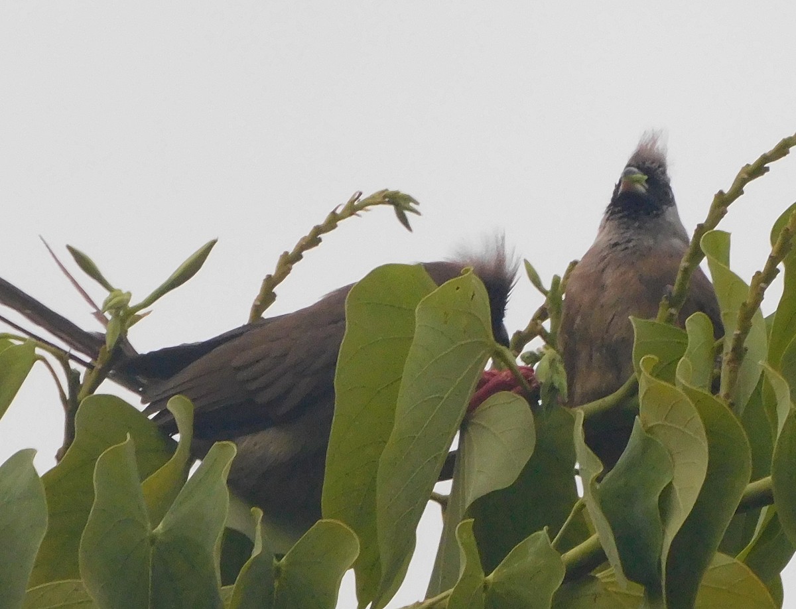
Operator: If I'm looking through this camera, how far away is the twig at (324, 228)? Reply in plain English.
Robot: Close to 643 mm.
